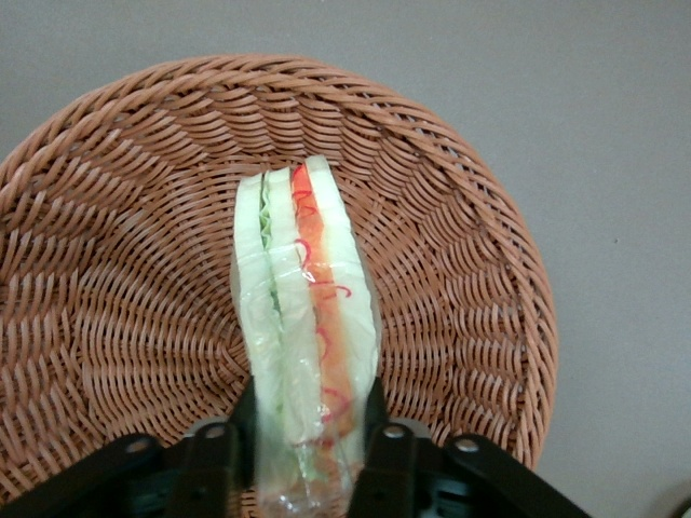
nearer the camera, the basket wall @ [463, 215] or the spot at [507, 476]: the spot at [507, 476]
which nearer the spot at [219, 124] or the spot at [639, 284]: the spot at [219, 124]
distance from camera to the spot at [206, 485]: 9 cm
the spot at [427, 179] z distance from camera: 21 cm
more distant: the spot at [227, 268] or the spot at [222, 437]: the spot at [227, 268]
